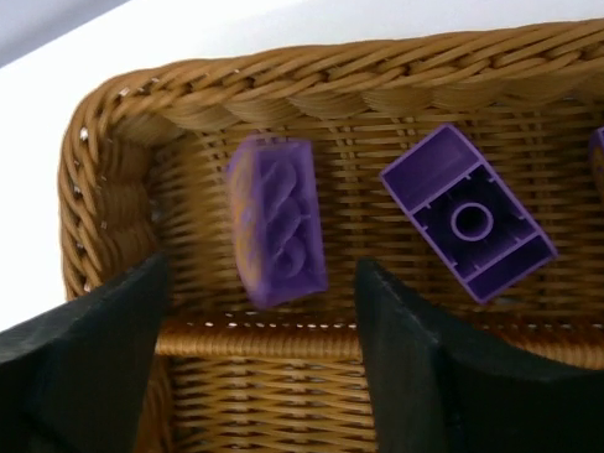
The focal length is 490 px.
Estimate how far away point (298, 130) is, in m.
0.21
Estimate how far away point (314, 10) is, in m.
0.21
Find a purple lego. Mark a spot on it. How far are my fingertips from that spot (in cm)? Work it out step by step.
Where the fingertips would meet: pixel (258, 269), depth: about 14.9 cm
Purple lego: pixel (276, 218), depth: about 19.4 cm
Ahead = object depth - fingertip depth = 19.4 - 14.9 = 4.5 cm
Right of the fingertips: about 0.6 cm
Down from the fingertips: about -1.5 cm
Total distance = sqrt(ahead^2 + right^2 + down^2) = sqrt(4.5^2 + 0.6^2 + (-1.5)^2) = 4.8 cm
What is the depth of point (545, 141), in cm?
19.6
